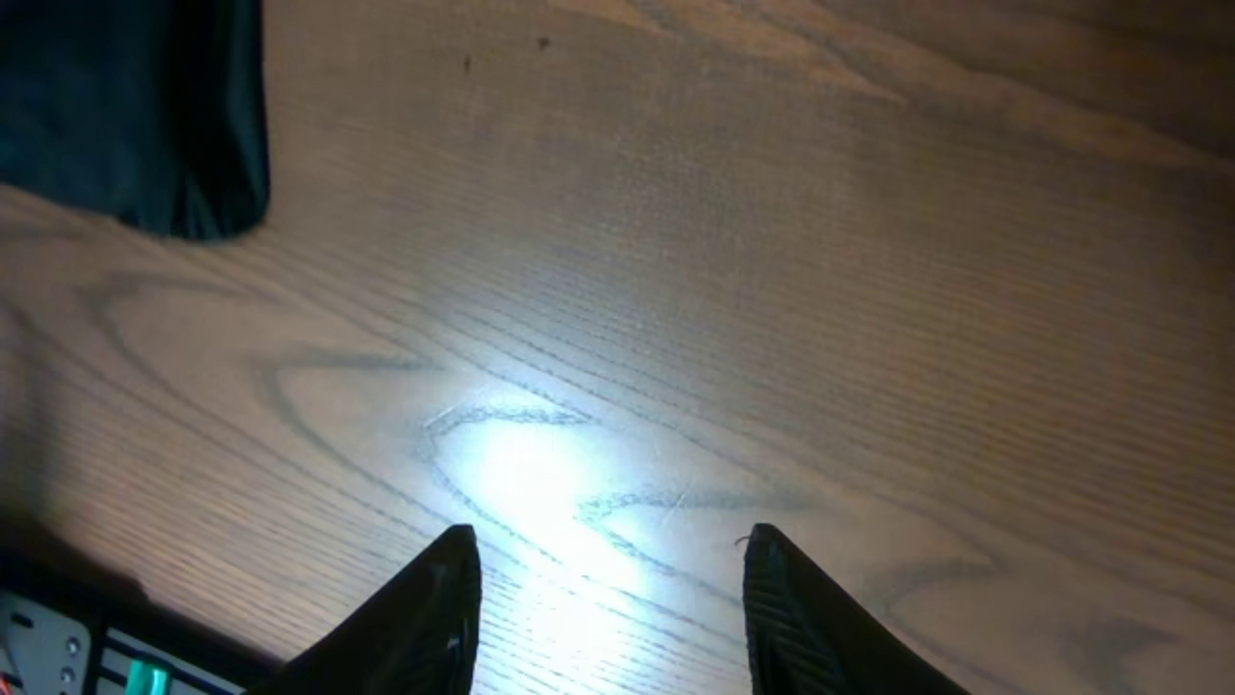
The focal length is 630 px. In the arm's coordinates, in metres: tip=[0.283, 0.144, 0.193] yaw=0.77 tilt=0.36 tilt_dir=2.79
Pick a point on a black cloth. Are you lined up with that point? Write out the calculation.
Black cloth: pixel (130, 74)
Where the gripper would land: (685, 375)
Offset right in the image ≈ -0.290 m
Offset up in the image ≈ 0.149 m
Image right, in the arm's axes = (cos(yaw), sin(yaw)) = (cos(0.77), sin(0.77)) = (0.718, 0.696)
Image up, in the arm's axes = (-sin(yaw), cos(yaw)) = (-0.696, 0.718)
Move = offset right × image right + offset up × image up = -0.290 × (0.718, 0.696) + 0.149 × (-0.696, 0.718) = (-0.312, -0.095) m
Goal = tip + move = (0.283, 0.144) + (-0.312, -0.095) = (-0.029, 0.049) m
Distance to move = √((-0.312)² + (-0.095)²) = 0.326 m
Lined up (within 0.02 m)? 0.326 ≥ 0.02, so no
